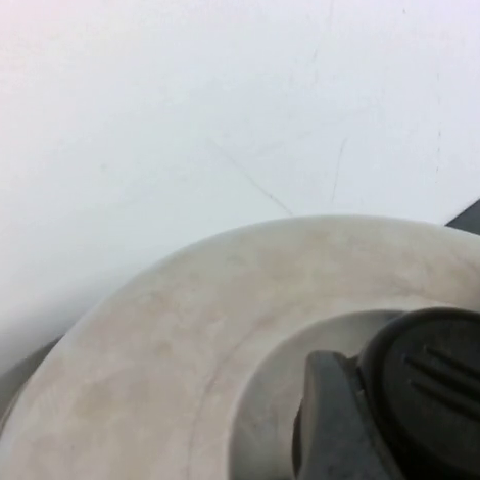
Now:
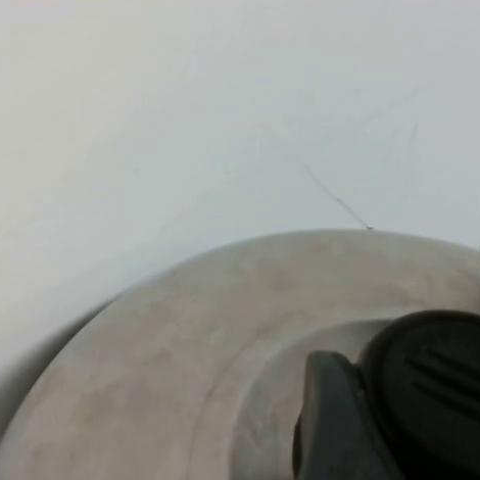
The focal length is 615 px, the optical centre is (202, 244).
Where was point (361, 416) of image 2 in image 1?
on the gripper
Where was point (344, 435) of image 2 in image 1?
on the gripper
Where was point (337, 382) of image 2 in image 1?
on the gripper
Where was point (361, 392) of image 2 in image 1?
on the gripper
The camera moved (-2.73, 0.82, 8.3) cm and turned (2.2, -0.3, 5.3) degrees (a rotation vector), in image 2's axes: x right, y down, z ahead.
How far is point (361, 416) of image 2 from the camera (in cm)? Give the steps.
In image 1: it moves with the camera, so can't triangulate
Depth: about 8.7 cm
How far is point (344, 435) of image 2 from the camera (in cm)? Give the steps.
In image 1: it moves with the camera, so can't triangulate
Depth: about 8.2 cm
